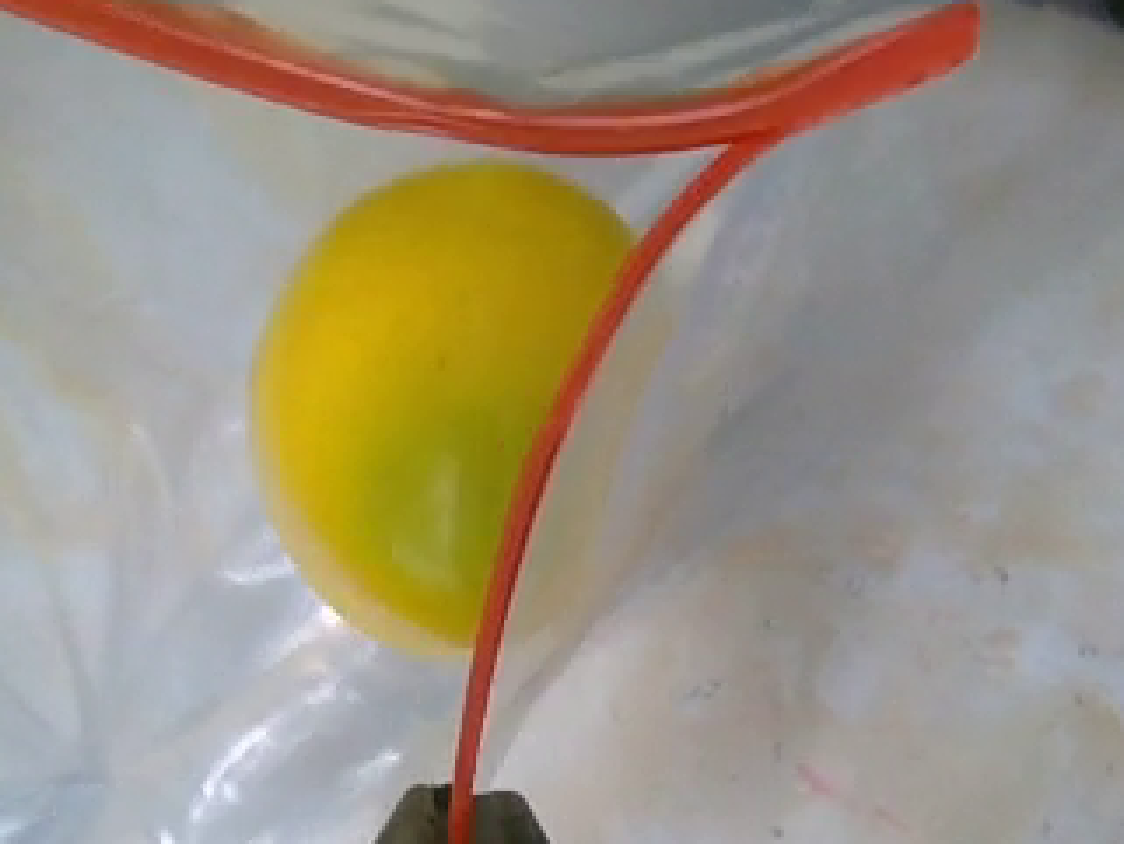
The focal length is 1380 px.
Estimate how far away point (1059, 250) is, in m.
0.27
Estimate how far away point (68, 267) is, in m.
0.37
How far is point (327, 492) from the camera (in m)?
0.21
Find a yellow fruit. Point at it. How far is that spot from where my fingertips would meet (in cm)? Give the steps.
Where the fingertips would meet: pixel (469, 818), depth ~ 14.9 cm
Yellow fruit: pixel (428, 323), depth ~ 20.2 cm
Forward = object depth - fingertip depth = 20.2 - 14.9 = 5.3 cm
Right of the fingertips ~ -0.7 cm
Down from the fingertips ~ -6.5 cm
Distance = sqrt(forward**2 + right**2 + down**2) = sqrt(5.3**2 + (-0.7)**2 + (-6.5)**2) = 8.4 cm
